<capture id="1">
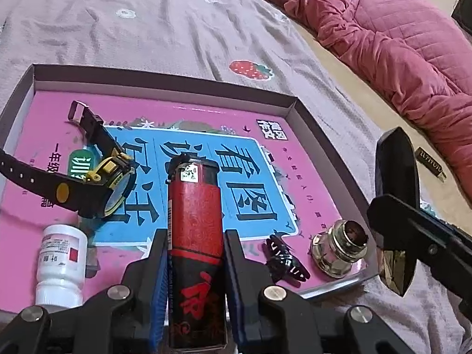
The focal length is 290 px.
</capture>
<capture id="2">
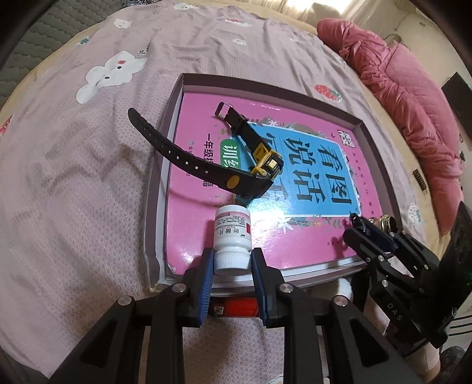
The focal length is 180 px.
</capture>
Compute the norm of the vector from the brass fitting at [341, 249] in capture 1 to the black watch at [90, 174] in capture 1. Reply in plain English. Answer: approx 180 mm
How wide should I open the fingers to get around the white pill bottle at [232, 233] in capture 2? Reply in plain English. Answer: Around 25 mm across.
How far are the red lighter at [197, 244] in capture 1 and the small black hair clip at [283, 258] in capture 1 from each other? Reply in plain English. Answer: They're about 106 mm apart.
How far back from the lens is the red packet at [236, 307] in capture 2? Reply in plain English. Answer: The camera is 136 mm from the red packet at [236, 307] in capture 2.
